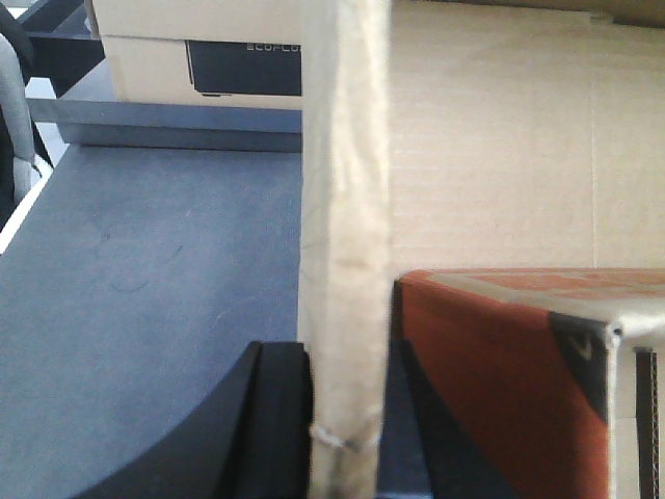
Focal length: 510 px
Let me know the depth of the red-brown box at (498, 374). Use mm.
159 mm.
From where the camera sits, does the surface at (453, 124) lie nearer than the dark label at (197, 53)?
Yes.
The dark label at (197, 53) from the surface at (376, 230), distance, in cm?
72.5 cm.
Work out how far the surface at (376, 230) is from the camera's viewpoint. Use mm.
83 mm.
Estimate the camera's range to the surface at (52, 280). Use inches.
25.5 in.
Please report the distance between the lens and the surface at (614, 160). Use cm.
29.5 cm.
